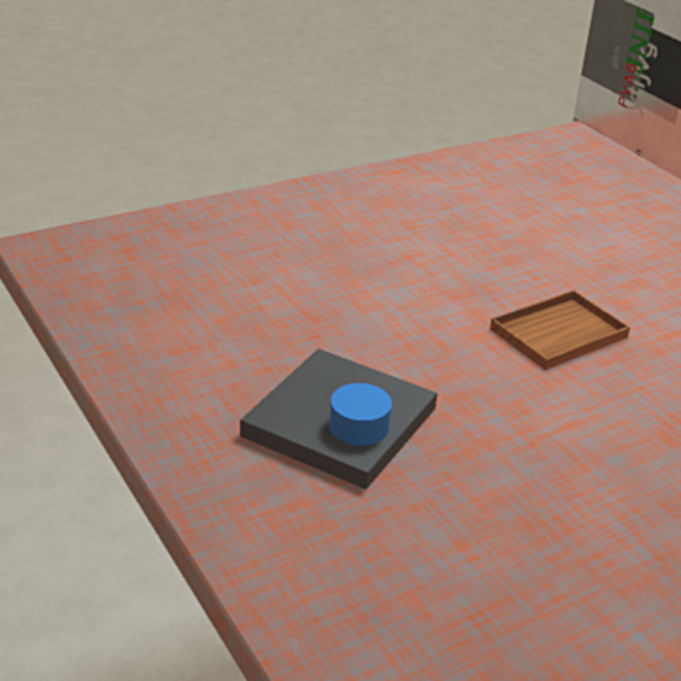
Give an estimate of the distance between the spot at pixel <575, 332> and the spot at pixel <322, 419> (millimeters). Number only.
262
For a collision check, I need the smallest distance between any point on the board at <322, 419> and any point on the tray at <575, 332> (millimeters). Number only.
109
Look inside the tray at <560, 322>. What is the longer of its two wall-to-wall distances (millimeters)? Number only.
93
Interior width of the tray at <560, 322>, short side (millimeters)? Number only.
66
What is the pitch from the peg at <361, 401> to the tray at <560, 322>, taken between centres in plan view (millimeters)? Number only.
235
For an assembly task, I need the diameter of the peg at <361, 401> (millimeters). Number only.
43
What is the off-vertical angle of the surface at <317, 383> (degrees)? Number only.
90
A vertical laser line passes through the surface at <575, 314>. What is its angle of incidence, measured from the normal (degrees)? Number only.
0
